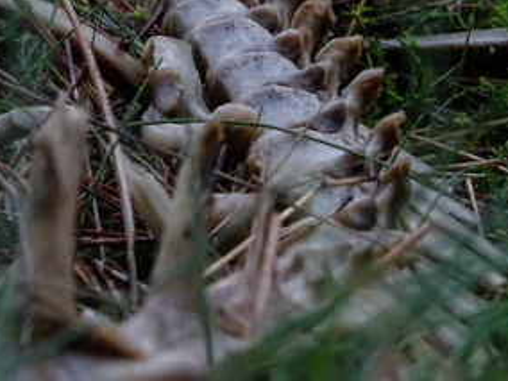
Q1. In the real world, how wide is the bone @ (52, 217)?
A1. It's about 14 mm across.

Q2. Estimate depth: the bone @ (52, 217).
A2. Somewhere near 458 mm.

